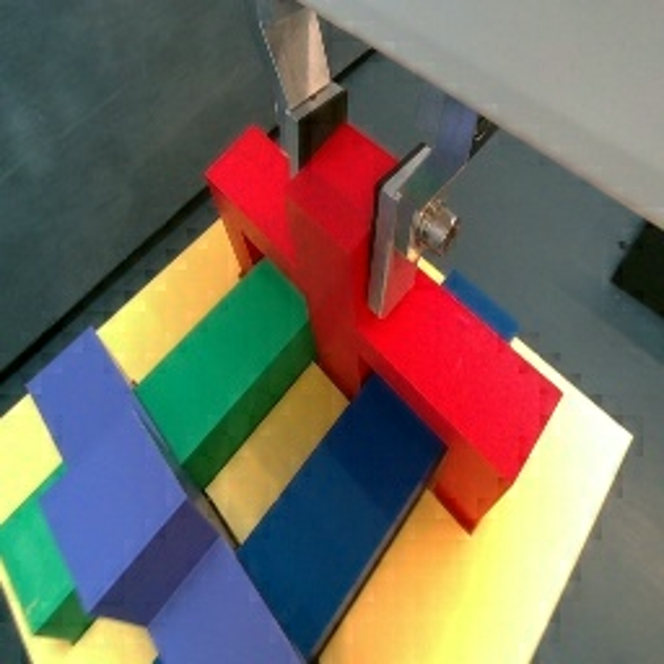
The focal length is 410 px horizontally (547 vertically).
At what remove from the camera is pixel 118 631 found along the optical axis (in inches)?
6.48

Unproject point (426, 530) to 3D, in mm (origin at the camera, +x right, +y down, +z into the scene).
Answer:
(44, 64, 175)

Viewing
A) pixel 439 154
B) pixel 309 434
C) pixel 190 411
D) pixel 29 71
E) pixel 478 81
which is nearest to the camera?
pixel 478 81

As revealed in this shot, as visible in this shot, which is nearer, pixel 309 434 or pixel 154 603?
pixel 154 603

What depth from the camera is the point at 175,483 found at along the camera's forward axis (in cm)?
11.1

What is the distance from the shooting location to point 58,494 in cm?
11.1

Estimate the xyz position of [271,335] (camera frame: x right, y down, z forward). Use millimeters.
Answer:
(-24, 0, 186)

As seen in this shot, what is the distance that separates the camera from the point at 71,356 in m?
0.167

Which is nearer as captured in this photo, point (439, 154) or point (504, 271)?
point (439, 154)

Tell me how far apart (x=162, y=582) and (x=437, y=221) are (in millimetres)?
112

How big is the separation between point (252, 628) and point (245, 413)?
0.073m

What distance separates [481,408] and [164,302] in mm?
177

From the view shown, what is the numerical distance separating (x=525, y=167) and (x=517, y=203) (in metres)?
0.035

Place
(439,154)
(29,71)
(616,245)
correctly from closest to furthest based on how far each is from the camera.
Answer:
(439,154) → (29,71) → (616,245)

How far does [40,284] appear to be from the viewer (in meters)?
0.282

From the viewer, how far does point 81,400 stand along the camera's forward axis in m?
0.159

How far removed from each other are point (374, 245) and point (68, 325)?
26.8 cm

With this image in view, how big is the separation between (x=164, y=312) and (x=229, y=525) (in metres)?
0.100

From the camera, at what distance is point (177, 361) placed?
0.182 metres

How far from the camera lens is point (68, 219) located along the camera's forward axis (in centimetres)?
28.8

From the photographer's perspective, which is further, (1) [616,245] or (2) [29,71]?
(1) [616,245]

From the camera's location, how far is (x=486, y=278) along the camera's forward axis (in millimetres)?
296

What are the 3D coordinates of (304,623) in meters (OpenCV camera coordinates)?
(-0.007, 0.074, 0.137)
